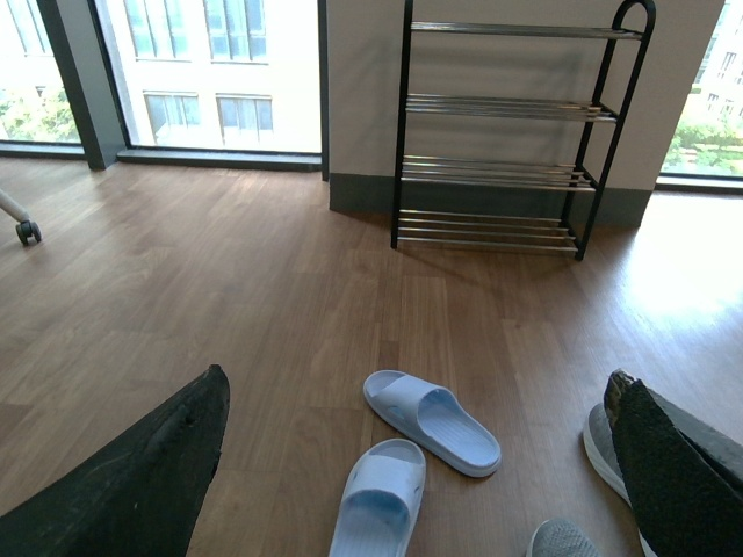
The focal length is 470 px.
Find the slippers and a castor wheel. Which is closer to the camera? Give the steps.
Slippers: pixel (379, 501), depth ≈ 56.6 cm
Castor wheel: pixel (22, 230), depth ≈ 123.6 cm
Depths: 56.6 < 123.6
Answer: slippers
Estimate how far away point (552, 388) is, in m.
0.772
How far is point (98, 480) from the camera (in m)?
0.066
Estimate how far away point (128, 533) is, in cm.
6.6
